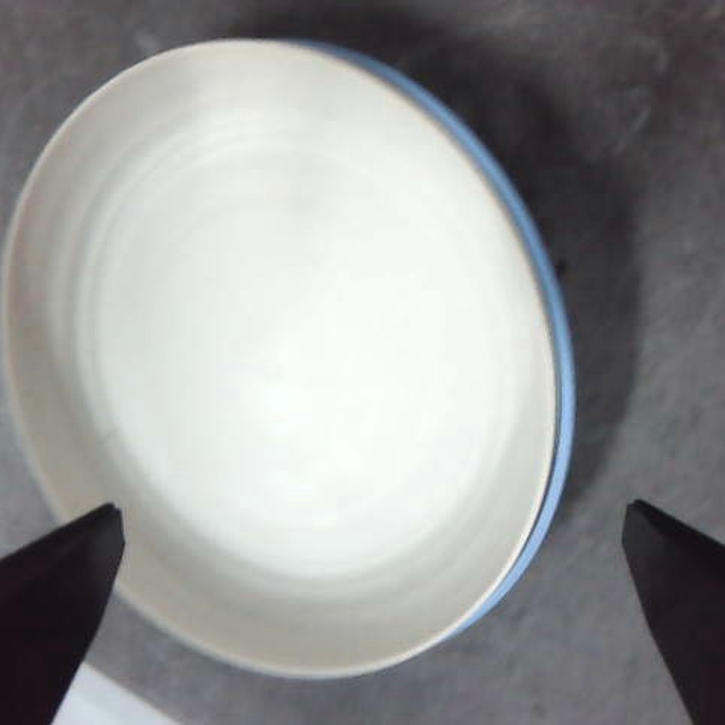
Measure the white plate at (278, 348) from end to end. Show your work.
Actual size ≈ 20.5 cm
Edge pixels: (163, 52), (409, 657)
Size in the image = sqrt((409 - 163)^2 + (657 - 52)^2) = 653 px
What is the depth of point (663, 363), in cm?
18.9
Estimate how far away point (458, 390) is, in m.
0.220
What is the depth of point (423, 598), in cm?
23.0
